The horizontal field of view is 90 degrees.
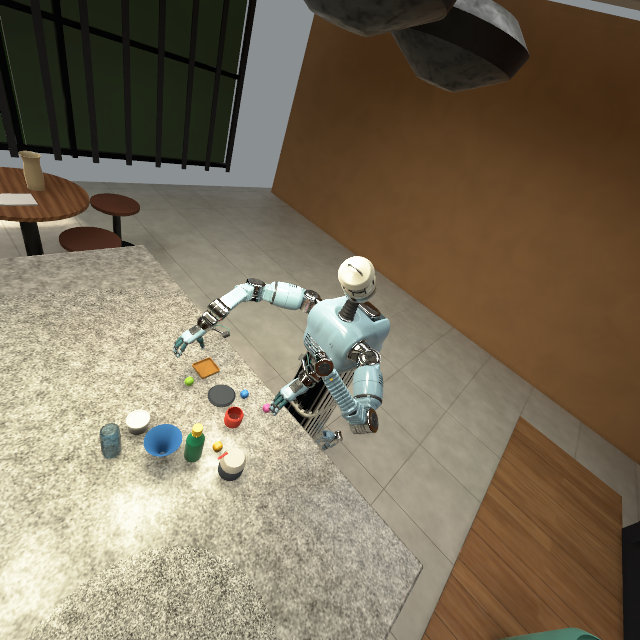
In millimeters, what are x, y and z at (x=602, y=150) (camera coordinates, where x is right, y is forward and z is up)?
(2732, 3063, 1639)

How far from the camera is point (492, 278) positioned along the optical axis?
400.2 centimetres

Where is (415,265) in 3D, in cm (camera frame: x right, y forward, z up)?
(139.6, 462.9, 79.7)

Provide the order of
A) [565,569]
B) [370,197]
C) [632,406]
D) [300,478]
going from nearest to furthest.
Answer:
1. [300,478]
2. [565,569]
3. [632,406]
4. [370,197]

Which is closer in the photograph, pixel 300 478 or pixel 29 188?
pixel 300 478

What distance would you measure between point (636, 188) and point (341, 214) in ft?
11.475

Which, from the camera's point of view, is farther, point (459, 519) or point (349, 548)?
point (459, 519)

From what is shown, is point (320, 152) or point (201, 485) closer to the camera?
point (201, 485)

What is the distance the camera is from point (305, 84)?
5026mm

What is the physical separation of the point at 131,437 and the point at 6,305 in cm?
84.8

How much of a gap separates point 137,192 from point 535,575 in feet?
18.932

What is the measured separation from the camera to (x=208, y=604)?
0.863 m

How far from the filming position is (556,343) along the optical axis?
373.7 centimetres

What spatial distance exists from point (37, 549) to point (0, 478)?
9.68 inches

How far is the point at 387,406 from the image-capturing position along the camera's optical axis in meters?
2.919

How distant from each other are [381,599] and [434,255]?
13.414 ft

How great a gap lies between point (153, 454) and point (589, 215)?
167.62 inches

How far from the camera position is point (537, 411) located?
11.972ft

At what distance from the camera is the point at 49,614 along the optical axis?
2.488 feet

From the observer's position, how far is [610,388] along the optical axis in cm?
351.6

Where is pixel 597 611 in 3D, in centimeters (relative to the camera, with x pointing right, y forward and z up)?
(186.6, 213.0, -196.0)

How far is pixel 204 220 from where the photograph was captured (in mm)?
4421

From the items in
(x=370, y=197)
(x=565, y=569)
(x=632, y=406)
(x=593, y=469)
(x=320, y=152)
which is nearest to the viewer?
(x=565, y=569)
